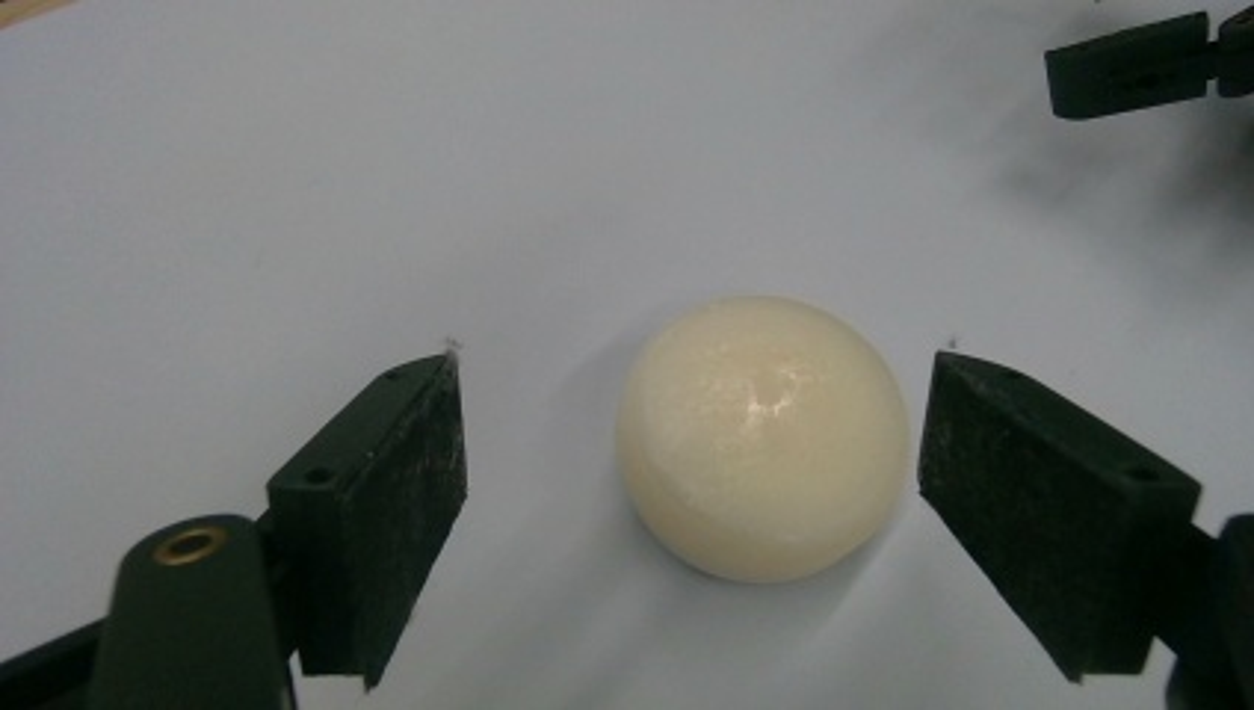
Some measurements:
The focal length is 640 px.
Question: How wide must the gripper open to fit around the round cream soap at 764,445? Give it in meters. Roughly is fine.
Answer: 0.07

